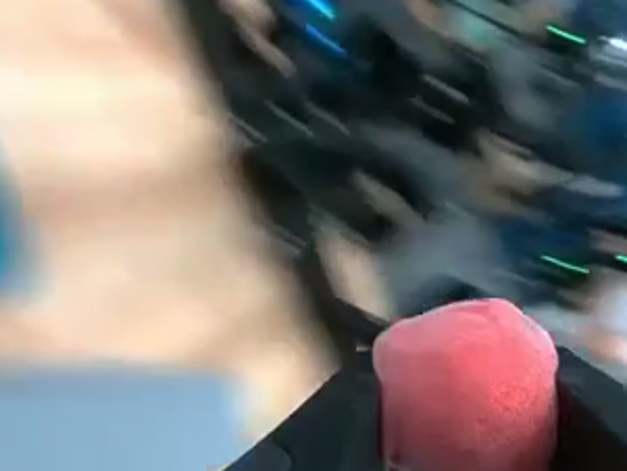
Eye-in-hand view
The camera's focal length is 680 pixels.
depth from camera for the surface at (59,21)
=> About 49.1 cm from the camera.
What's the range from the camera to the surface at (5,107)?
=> Its depth is about 42.2 cm.
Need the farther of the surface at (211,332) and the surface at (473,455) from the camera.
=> The surface at (211,332), it's more distant.
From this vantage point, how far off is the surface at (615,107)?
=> It's about 362.1 cm away.
